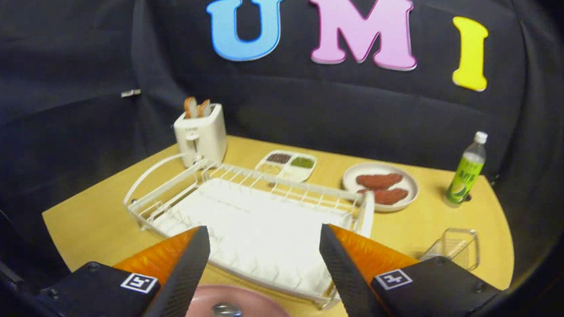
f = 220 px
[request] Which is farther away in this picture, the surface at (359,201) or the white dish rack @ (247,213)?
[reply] white dish rack @ (247,213)
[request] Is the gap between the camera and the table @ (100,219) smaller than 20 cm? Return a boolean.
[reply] False
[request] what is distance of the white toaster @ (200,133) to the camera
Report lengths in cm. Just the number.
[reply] 55.6
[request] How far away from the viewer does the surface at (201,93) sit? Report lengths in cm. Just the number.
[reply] 84.5
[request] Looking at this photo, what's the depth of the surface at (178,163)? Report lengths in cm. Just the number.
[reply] 67.8
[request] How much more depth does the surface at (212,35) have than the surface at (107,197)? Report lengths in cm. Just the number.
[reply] 20.9
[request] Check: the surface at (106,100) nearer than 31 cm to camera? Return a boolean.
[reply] False
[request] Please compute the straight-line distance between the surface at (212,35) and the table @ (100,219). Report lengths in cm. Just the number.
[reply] 81.7
